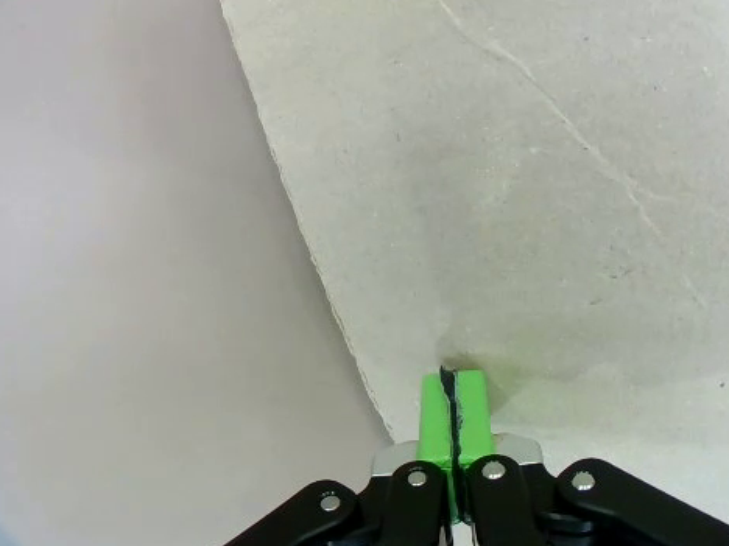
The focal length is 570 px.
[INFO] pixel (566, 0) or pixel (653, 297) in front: pixel (566, 0)
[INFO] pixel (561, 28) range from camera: 10 cm
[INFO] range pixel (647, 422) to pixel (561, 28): 10 cm
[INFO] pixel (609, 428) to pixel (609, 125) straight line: 8 cm
